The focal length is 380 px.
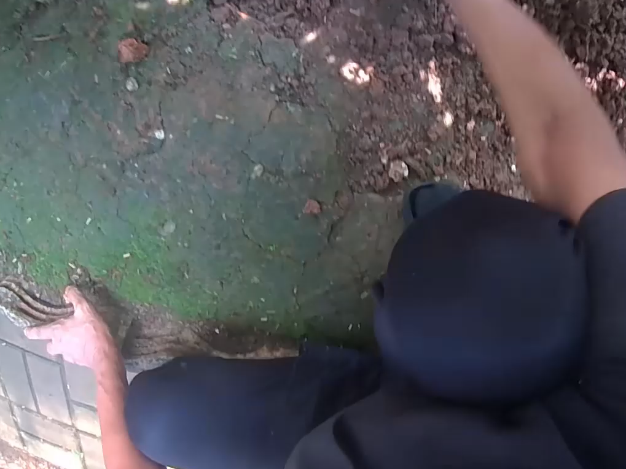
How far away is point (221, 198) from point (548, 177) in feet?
1.18

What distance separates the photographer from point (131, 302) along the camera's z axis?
508 millimetres

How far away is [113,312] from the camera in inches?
19.84

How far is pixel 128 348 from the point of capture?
0.47 meters

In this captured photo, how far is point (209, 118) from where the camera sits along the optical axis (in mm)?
413

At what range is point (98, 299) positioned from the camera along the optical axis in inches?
19.71

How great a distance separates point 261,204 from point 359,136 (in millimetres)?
152

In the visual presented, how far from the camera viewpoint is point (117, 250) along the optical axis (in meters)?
0.47

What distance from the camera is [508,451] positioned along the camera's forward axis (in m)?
0.13

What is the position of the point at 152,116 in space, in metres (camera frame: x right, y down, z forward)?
(-0.198, -0.142, 0.410)

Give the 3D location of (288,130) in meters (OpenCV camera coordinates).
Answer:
(-0.032, -0.122, 0.437)

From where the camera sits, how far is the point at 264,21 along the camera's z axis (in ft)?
1.37

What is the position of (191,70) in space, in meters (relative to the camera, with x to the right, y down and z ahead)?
(-0.157, -0.201, 0.418)

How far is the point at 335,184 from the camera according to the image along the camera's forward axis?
1.571 ft
